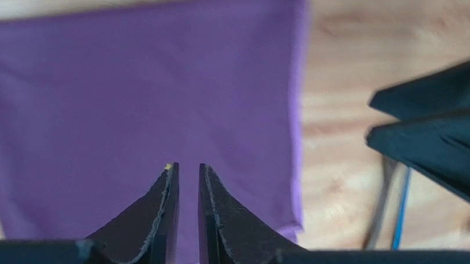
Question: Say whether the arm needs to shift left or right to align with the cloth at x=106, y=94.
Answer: left

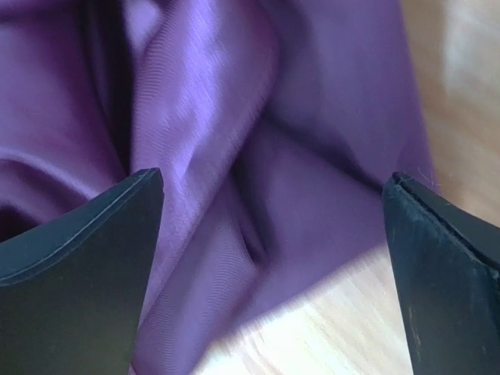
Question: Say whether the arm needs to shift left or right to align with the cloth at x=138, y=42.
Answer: left

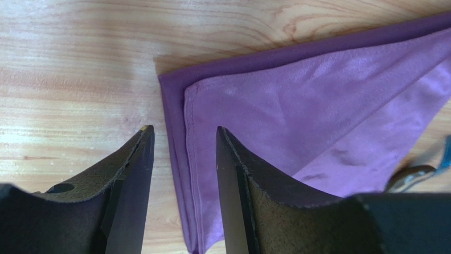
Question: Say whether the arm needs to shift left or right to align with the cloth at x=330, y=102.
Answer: right

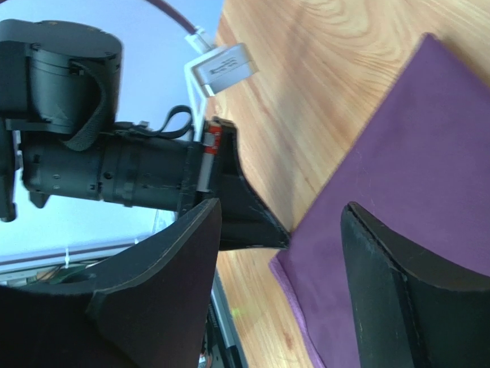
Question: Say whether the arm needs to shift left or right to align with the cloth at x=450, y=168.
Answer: right

